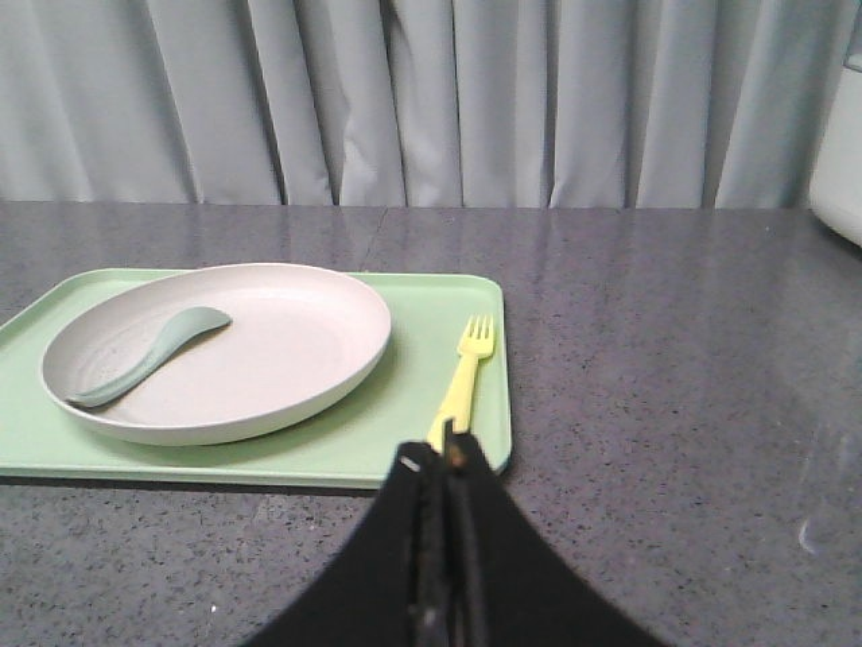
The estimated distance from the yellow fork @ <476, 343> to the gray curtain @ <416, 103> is 39 cm.
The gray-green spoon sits 49 cm from the camera.
